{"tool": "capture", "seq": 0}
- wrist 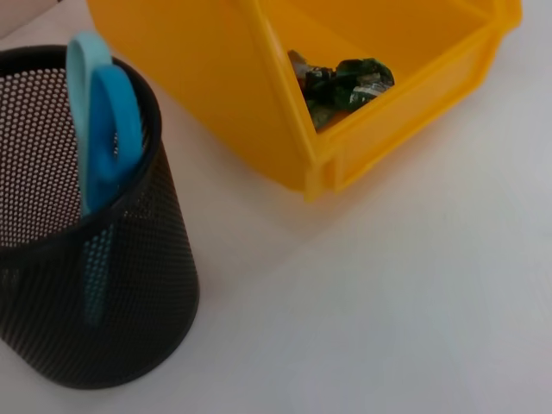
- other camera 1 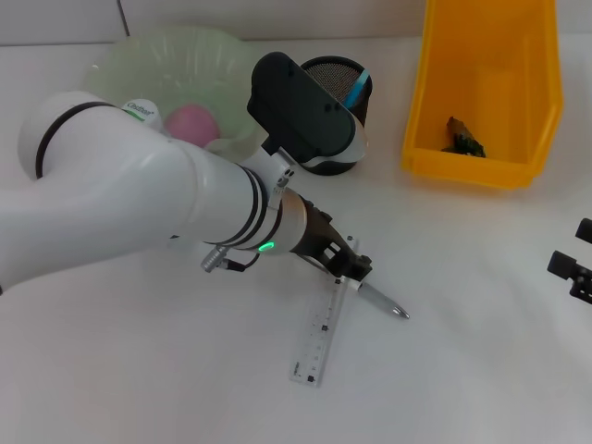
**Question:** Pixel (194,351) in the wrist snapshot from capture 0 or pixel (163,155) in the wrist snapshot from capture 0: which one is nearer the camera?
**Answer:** pixel (163,155) in the wrist snapshot from capture 0

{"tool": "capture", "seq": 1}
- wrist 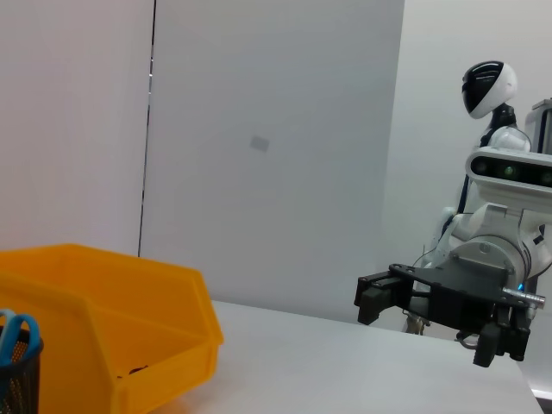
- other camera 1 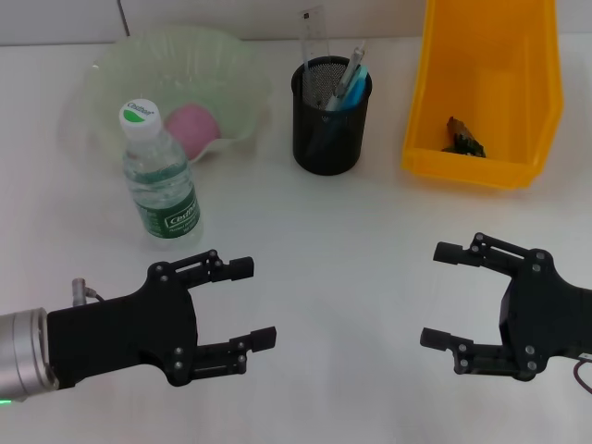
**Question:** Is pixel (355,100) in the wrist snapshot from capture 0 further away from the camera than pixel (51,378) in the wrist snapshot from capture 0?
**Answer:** yes

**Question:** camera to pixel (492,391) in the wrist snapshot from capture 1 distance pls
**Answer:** 58.6 cm

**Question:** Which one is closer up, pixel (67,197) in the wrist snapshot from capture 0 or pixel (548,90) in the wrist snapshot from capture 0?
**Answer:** pixel (67,197) in the wrist snapshot from capture 0

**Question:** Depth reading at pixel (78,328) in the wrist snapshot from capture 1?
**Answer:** 39.9 cm

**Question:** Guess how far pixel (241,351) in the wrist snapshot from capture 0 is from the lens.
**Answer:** 21.8 cm

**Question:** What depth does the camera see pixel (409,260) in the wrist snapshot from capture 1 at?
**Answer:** 232.0 cm

